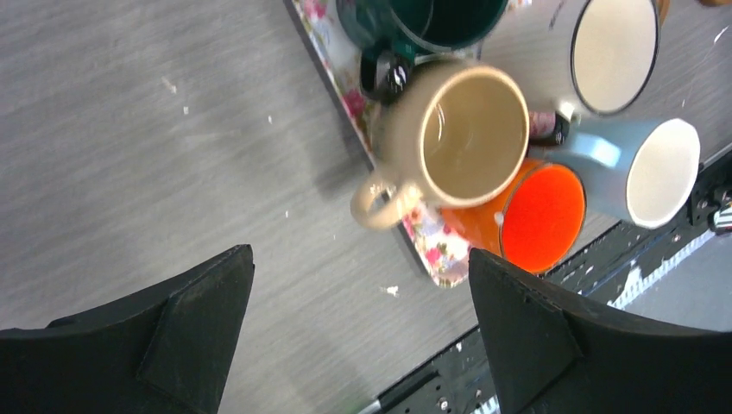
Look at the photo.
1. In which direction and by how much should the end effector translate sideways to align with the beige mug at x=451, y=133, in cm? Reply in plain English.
For the fingers to line up with the beige mug at x=451, y=133, the hand should shift 7.0 centimetres right.
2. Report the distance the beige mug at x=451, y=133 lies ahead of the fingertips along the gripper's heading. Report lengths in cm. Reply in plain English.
Depth-wise, along the approach, the beige mug at x=451, y=133 lies in front of the fingers by 15.4 centimetres.
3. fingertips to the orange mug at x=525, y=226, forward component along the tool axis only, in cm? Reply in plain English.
Along where the gripper points, the separation between its tips and the orange mug at x=525, y=226 is 8.3 centimetres.
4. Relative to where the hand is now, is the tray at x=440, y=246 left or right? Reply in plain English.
Compared with the jaws, the tray at x=440, y=246 is off to the right.
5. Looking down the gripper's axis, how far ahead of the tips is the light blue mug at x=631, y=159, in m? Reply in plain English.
The forward offset of the light blue mug at x=631, y=159 from the gripper's fingertips along the approach axis is 0.115 metres.
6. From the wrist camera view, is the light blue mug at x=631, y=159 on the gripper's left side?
no
